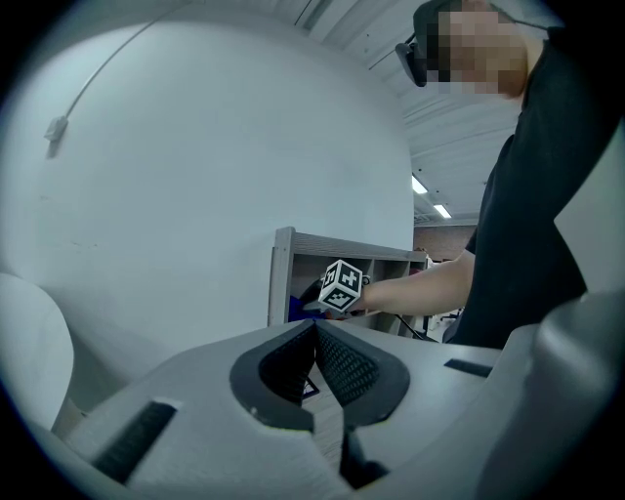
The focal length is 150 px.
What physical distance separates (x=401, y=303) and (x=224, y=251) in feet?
1.529

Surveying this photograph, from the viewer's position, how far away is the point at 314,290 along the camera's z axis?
1.329 ft

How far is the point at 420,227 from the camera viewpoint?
16.417 ft

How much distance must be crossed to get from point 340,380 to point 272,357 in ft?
0.155

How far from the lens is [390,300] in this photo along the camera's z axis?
291 mm

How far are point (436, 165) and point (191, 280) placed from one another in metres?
3.336

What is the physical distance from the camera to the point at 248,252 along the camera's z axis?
41.5 cm

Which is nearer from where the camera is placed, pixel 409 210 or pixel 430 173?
pixel 409 210

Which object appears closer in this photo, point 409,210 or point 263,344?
point 263,344

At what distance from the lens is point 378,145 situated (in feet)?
2.417

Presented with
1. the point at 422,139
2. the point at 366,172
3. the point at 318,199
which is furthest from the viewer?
the point at 422,139

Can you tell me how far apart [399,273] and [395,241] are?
8.96 inches

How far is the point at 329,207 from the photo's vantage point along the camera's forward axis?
22.05 inches

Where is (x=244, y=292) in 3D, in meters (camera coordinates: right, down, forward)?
(-0.204, 0.132, 0.411)

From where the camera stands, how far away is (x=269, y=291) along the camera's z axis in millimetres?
450

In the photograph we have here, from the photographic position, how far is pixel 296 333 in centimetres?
8.7

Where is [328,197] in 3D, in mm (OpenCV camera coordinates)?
(62, -199, 557)
